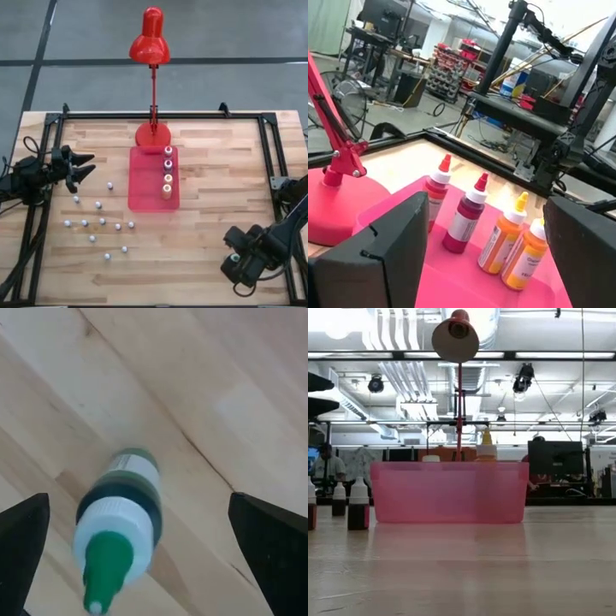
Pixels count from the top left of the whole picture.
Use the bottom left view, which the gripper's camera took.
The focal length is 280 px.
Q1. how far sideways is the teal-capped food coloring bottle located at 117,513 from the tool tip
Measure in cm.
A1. 1.1 centimetres left.

